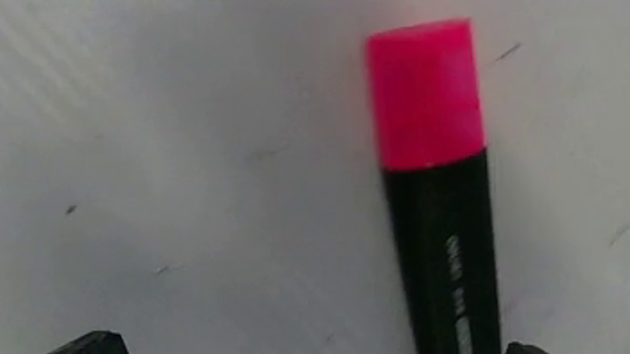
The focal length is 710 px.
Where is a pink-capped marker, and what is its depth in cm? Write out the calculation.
Pixel: (421, 65)
Edges: (392, 218), (490, 205)
Size in pixels = sqrt((490 - 392)^2 + (218 - 205)^2) = 99 px
Physical size: about 2.5 cm
Distance from the camera = focal length * physical size / size in pixels = 710 * 2.5 / 99 = 17.9 cm
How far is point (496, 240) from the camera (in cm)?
20.0
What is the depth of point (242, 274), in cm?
19.1
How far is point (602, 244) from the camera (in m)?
0.206
